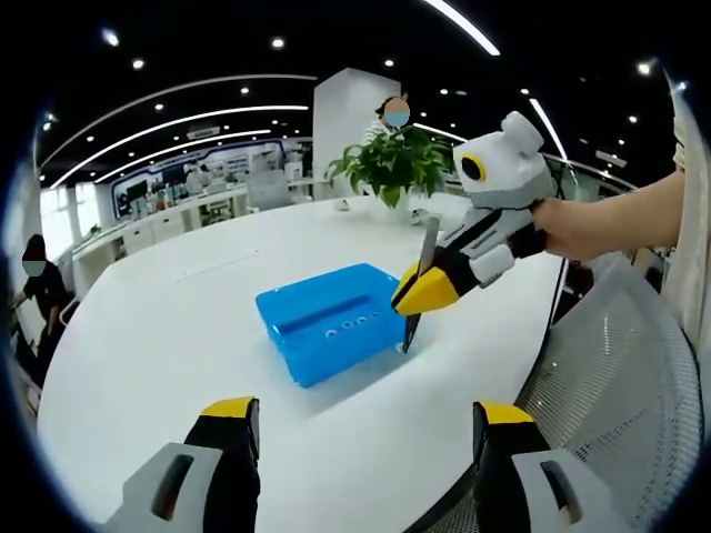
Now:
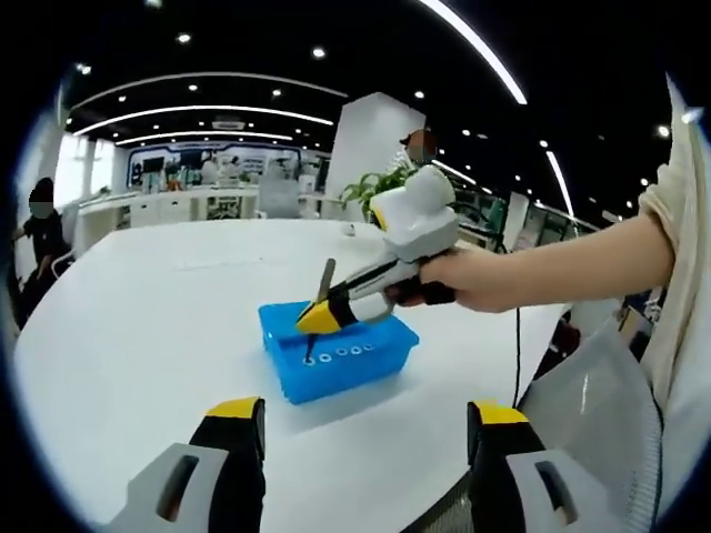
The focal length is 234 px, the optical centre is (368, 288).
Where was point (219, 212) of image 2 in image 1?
[212, 218]
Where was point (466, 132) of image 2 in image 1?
[443, 92]
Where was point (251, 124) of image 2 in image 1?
[226, 127]
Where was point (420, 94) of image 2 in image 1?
[390, 63]
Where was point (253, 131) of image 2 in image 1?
[230, 133]
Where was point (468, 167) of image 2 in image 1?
[453, 125]
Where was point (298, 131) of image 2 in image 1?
[275, 122]
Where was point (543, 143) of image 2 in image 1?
[525, 91]
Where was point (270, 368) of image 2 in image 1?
[277, 355]
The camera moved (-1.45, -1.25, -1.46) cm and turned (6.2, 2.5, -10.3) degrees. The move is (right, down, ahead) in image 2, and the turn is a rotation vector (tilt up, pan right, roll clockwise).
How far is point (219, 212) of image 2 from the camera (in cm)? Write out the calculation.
Same point in image 1: (212, 218)
Lens distortion: too large to triangulate
Depth: about 354.6 cm
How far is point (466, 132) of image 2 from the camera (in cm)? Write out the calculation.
Same point in image 1: (443, 92)
Lens distortion: too large to triangulate
Depth: about 311.4 cm
